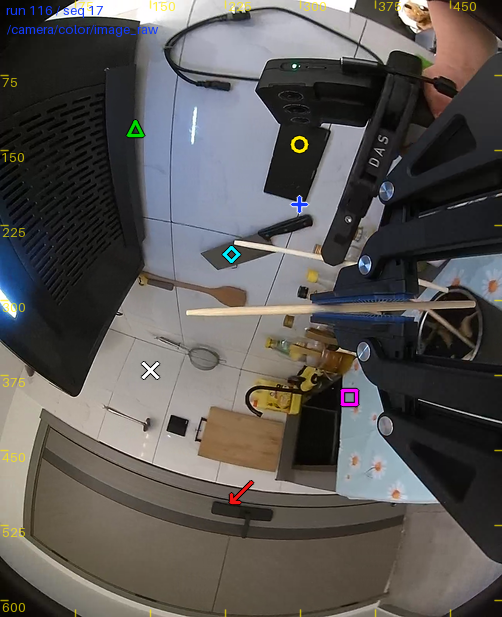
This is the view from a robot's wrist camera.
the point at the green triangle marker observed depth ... 355mm
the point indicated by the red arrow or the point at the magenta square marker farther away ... The point indicated by the red arrow
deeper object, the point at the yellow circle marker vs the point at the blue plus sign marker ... The point at the blue plus sign marker
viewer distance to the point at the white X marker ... 1084mm
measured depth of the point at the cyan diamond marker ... 595mm
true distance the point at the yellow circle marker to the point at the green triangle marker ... 351mm
